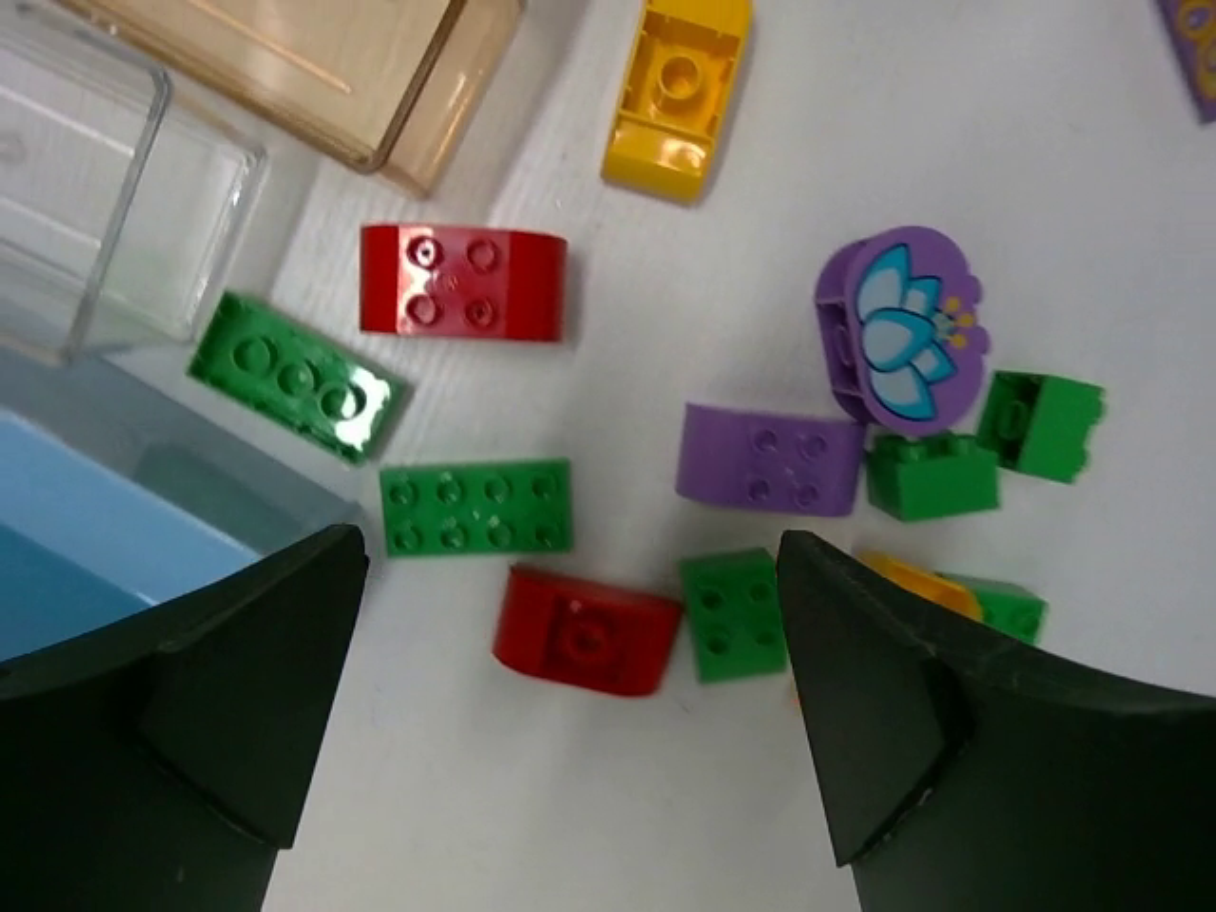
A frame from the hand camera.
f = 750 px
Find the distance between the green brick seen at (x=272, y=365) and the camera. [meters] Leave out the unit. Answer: 0.246
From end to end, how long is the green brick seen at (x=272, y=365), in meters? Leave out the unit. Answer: 0.065
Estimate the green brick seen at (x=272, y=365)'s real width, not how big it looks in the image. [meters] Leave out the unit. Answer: 0.033
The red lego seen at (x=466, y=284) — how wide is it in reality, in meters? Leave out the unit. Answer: 0.030
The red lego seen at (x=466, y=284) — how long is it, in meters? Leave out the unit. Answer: 0.059
